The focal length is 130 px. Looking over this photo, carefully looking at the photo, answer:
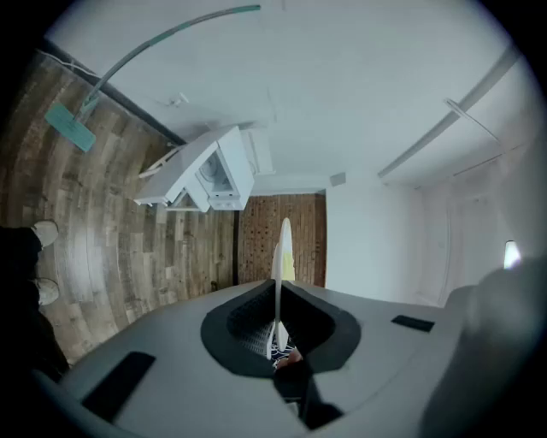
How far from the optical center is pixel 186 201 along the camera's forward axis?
3.592ft

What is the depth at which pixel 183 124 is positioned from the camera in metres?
0.708

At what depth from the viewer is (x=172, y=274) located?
0.917 m

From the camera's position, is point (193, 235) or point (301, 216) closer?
point (193, 235)

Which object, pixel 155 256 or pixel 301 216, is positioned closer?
pixel 155 256

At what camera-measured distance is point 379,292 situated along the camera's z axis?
1.424m

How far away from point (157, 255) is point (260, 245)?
53.60 inches

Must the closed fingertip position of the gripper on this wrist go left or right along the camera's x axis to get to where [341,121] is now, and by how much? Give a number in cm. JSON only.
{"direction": "right", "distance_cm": 45.8}

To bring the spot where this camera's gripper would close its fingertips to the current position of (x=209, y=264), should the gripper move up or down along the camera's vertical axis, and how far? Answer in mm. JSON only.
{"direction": "down", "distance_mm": 528}

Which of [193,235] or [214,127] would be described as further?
[193,235]

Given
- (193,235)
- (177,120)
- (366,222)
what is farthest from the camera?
(366,222)

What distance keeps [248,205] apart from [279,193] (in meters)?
0.548

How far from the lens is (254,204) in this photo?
6.700ft

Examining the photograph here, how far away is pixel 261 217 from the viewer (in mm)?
1993

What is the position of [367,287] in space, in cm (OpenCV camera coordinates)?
(134.9, 100.2, 146.8)

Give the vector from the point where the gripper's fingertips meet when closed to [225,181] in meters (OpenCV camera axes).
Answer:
(-0.348, -0.308, 0.742)

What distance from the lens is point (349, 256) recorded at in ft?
5.111

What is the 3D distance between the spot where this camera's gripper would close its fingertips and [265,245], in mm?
1864

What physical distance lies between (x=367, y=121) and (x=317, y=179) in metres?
1.042

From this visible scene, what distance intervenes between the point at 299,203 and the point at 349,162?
35.44 inches

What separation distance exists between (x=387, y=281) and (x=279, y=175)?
2.218 metres

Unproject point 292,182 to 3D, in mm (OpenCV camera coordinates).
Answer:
(262, -491, 1731)

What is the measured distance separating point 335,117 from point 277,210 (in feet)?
4.717

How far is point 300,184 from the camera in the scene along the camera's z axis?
171.3 centimetres

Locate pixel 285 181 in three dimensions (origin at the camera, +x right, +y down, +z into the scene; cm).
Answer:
(16.9, -50.6, 174.6)

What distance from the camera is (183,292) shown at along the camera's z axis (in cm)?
100.4

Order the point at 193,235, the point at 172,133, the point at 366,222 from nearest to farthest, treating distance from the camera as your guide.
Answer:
the point at 172,133 → the point at 193,235 → the point at 366,222
